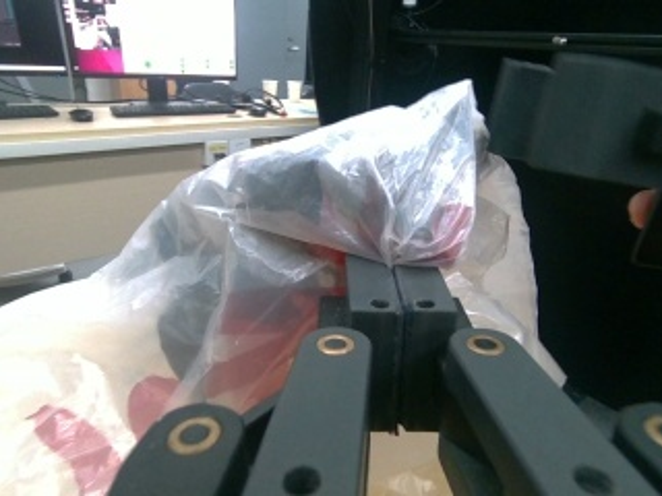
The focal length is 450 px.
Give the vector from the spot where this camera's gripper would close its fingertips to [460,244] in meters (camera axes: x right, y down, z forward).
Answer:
(0.022, -0.008, 0.002)

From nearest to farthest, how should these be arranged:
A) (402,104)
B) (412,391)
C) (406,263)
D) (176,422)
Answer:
(176,422), (412,391), (406,263), (402,104)

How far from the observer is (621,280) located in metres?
1.08

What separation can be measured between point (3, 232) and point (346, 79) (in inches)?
43.74

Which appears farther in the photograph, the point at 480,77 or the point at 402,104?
the point at 402,104

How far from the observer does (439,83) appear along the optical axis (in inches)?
55.49

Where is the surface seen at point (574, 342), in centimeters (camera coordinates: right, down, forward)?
(66.8, 25.9, 121.7)

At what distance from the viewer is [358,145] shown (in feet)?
0.41

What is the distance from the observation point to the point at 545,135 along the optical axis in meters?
0.10

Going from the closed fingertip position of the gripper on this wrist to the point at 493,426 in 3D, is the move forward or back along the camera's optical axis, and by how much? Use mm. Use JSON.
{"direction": "back", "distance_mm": 55}

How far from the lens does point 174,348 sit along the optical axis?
172 mm

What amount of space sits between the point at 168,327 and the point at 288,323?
5.8 cm

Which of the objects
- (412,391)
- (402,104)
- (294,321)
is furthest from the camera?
(402,104)

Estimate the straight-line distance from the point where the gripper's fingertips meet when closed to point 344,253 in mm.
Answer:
20

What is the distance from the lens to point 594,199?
109.9 cm

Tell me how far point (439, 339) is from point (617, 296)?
4.020 feet

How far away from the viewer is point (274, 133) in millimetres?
1660

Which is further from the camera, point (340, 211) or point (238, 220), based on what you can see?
point (238, 220)

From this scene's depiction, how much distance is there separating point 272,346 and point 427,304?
0.07m

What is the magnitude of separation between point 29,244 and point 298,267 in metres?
1.49

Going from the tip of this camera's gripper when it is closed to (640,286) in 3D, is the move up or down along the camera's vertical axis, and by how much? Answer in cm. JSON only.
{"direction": "down", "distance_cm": 8.3}

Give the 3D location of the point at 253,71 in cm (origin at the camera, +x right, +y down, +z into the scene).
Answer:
(-80.0, -183.3, 465.7)

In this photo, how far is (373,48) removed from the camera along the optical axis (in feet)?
4.50

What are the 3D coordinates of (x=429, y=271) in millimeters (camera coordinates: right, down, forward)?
(24, 6, 108)

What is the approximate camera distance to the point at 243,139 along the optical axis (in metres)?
1.59

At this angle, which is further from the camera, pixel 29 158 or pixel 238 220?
pixel 29 158

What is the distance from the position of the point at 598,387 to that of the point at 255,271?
52.25 inches
